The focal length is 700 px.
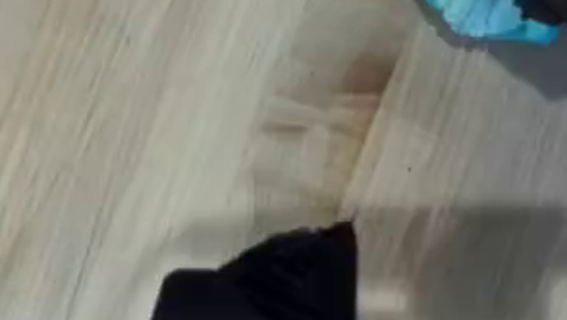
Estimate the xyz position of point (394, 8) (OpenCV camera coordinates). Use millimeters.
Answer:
(50, -68, 315)

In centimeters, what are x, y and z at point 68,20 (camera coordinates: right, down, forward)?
(-9.7, -6.3, 33.7)

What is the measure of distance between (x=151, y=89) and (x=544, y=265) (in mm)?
190

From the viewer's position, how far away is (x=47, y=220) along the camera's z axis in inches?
12.76

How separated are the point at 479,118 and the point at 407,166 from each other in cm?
3.8

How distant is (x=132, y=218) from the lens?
1.045ft

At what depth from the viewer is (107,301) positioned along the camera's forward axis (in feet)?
1.032

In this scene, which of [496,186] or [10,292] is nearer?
[496,186]

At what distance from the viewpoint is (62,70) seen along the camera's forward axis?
13.13 inches

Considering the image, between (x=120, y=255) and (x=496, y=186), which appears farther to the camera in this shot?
(x=120, y=255)

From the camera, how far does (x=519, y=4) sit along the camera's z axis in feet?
0.804

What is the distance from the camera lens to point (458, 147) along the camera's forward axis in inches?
11.86

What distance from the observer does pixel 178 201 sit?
12.45 inches

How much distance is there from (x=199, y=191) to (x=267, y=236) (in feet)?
0.119

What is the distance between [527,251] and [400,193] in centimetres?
6.0

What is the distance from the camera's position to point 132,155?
32.3 cm
